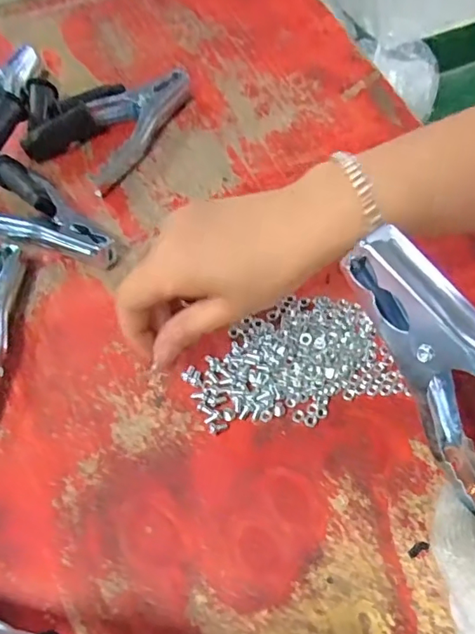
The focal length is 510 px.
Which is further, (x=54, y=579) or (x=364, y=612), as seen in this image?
(x=54, y=579)

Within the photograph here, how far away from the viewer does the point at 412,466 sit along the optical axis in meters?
0.284

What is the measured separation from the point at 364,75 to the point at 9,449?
1.402ft

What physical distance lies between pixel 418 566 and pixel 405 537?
0.057 ft

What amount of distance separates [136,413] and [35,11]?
0.489 meters

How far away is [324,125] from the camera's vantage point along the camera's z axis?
1.521 feet

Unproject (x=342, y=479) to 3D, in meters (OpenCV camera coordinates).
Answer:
(0.064, 0.099, 0.288)

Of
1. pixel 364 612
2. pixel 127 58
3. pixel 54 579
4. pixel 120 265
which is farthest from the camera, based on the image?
pixel 127 58

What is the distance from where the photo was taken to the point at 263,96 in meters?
0.500

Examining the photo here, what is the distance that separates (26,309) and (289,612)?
27.8 centimetres

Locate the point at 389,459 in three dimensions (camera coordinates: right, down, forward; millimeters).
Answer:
(93, 87, 289)

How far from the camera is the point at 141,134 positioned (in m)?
0.458

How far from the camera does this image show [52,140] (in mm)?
472

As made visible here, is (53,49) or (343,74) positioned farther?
(53,49)

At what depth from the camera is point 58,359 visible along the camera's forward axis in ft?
1.193

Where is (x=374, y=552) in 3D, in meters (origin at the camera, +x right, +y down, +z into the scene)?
(0.078, 0.134, 0.261)

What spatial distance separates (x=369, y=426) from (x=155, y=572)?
0.154 m

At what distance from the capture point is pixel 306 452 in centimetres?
30.0

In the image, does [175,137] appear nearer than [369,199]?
No

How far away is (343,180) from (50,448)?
0.236 meters

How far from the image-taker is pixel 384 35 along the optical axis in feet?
5.518

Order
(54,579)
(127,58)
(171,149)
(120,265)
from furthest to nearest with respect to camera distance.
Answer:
(127,58) > (171,149) > (120,265) > (54,579)

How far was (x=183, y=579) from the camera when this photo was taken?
0.876 ft
